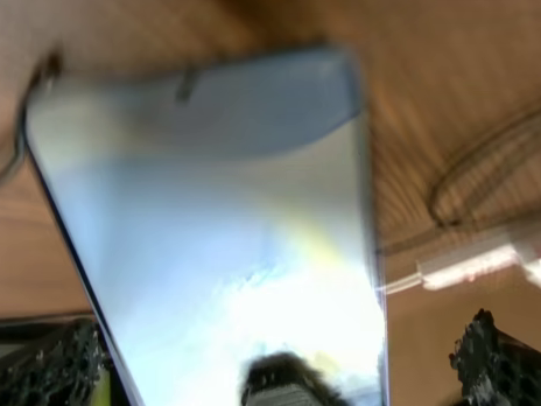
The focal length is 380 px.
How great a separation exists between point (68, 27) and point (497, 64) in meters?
0.169

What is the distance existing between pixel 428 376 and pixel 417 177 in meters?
0.655

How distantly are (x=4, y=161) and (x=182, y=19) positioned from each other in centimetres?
10.0

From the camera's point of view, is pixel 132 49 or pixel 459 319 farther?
pixel 459 319

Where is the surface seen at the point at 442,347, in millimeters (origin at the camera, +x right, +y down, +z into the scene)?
(347, 291, 743)

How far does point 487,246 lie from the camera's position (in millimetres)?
388

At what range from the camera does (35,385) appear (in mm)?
73

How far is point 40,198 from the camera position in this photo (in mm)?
188

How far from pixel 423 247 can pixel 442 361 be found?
47.8cm

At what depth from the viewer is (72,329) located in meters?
0.086

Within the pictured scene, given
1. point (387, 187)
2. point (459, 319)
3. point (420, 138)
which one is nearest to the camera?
point (420, 138)

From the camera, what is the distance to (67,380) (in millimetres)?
83

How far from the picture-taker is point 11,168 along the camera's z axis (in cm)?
16.6

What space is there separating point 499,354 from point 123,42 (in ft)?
0.446

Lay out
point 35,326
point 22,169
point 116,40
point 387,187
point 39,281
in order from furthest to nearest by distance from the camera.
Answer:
point 35,326
point 39,281
point 387,187
point 22,169
point 116,40

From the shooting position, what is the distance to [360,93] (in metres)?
0.164

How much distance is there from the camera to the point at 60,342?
8.1 cm

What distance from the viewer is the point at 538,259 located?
13.68 inches

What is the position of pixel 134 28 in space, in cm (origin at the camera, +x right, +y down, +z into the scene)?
(-4.2, -5.4, 12.0)

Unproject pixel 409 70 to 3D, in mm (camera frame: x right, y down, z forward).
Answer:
(59, -56, 157)

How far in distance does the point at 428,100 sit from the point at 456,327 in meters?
0.700

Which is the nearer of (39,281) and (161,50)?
(161,50)

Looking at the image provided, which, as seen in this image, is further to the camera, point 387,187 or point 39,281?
point 39,281
